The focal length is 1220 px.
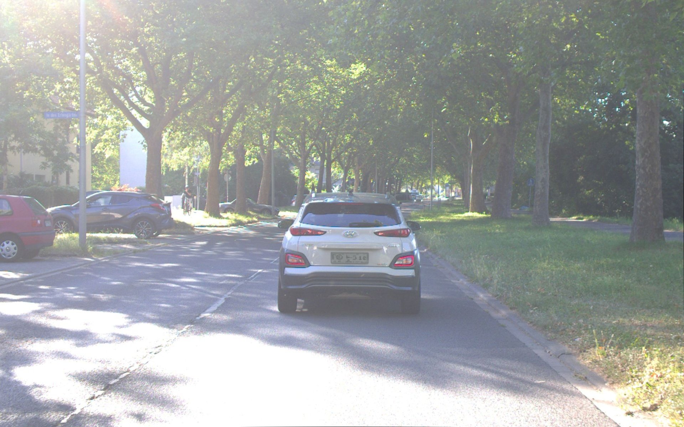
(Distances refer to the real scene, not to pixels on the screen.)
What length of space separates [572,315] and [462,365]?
3.50 meters

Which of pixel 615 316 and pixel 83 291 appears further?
pixel 83 291

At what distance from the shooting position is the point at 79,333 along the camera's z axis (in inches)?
525

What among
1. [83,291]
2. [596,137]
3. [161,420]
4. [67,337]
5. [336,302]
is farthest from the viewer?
[596,137]

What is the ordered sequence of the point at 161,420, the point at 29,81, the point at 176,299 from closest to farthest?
the point at 161,420 < the point at 176,299 < the point at 29,81

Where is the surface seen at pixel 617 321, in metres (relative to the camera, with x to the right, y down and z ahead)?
(3.05, 1.23, 13.44)

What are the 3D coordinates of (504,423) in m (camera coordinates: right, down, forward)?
(1.11, 1.44, 8.26)

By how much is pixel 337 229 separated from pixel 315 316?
1273mm

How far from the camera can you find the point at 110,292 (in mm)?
18568

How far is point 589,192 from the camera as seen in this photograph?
2966 inches

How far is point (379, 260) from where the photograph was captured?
14502 millimetres

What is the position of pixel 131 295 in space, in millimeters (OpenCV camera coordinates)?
(-3092, 1279, 18148)

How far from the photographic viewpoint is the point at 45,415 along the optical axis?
28.0 feet

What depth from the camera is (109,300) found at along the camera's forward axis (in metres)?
17.2

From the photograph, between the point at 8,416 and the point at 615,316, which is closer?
the point at 8,416

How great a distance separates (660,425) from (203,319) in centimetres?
786

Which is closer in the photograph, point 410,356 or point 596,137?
point 410,356

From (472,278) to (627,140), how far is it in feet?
151

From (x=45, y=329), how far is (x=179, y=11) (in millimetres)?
31764

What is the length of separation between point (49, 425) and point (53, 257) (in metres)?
20.0

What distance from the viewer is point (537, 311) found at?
49.5ft

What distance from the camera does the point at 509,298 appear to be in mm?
17563

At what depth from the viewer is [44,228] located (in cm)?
2558
